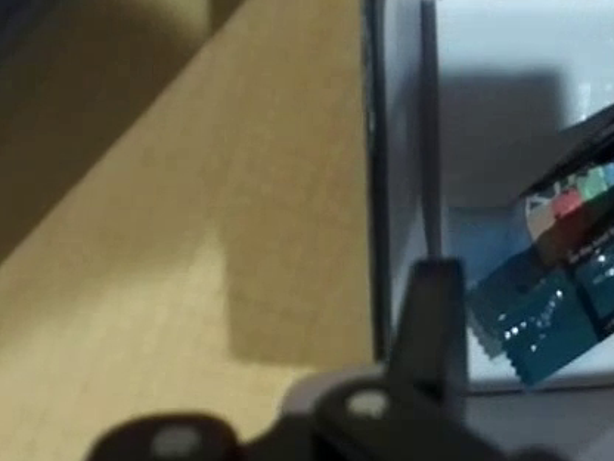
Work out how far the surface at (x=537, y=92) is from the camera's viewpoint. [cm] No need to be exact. 30 centimeters
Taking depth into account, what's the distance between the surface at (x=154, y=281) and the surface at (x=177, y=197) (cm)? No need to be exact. 3 centimeters
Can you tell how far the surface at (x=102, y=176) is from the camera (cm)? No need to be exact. 34 centimeters
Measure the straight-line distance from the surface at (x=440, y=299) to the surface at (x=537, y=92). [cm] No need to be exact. 18 centimeters
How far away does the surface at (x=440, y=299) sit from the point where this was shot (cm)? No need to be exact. 14 centimeters
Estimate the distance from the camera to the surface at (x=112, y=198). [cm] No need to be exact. 34 centimeters
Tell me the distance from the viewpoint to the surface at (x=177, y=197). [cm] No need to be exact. 34 centimeters
